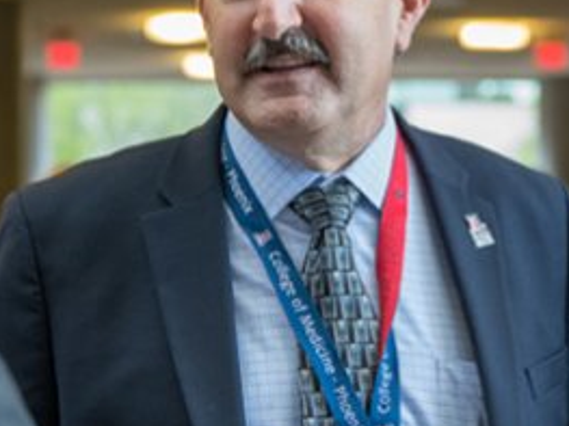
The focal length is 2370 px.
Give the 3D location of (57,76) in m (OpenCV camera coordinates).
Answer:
(-2.74, -1.64, 28.51)

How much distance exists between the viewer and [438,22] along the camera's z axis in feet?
76.5

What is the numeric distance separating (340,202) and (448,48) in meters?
23.5

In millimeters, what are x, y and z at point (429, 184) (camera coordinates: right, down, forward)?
(168, -33, 2779)

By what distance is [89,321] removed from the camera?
8.88 feet

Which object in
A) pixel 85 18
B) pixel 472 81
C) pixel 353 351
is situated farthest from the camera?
pixel 472 81

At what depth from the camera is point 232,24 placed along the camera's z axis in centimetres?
272

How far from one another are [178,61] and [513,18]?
17.5 ft

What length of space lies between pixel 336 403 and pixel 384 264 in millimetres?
197

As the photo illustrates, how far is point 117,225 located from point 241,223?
0.15 m

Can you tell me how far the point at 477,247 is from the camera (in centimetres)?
272

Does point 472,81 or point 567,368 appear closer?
point 567,368

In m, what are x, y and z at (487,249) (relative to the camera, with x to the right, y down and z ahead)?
(0.23, 0.04, 2.73)

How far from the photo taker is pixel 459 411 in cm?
263

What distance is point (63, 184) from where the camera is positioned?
2.82 metres

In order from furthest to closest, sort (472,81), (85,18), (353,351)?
(472,81)
(85,18)
(353,351)

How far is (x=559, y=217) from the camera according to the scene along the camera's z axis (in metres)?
2.88

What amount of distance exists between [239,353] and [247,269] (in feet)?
0.40

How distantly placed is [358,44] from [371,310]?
316mm

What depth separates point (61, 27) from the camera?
23073 millimetres

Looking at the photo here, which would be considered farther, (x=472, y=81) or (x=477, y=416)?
(x=472, y=81)

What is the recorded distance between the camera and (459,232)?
2.71 meters
